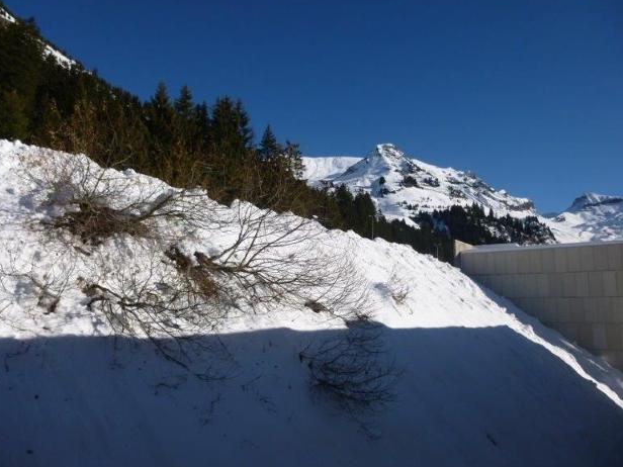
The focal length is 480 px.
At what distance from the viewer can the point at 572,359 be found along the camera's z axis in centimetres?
1368

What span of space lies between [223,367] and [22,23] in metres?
31.1

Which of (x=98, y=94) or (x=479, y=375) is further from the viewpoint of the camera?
(x=98, y=94)

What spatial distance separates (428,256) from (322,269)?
8062mm

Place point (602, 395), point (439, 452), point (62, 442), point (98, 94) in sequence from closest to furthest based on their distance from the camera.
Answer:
point (62, 442) < point (439, 452) < point (602, 395) < point (98, 94)

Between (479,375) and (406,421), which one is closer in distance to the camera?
(406,421)

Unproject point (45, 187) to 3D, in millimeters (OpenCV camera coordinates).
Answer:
(-3417, -590, 6152)

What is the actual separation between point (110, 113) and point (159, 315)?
47.4 ft

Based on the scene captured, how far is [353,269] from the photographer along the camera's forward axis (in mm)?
9331

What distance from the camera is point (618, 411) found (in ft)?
35.4

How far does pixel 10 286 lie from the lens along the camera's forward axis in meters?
4.78

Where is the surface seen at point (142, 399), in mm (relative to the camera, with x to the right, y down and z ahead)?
(-1569, 1541, 4441)

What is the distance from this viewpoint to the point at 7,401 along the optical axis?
381 centimetres

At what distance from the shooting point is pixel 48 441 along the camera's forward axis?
365 centimetres

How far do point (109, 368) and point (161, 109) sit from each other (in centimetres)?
2207

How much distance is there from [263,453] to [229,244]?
11.6ft

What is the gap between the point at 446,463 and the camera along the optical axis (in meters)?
5.94

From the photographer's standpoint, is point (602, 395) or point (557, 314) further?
point (557, 314)

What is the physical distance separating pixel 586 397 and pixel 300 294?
769 cm

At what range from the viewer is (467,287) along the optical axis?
14.7 meters

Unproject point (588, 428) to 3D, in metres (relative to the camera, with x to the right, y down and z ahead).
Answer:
(5.39, 3.80, 9.26)

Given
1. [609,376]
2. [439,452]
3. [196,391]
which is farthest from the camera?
[609,376]

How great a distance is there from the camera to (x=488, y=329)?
1162 cm
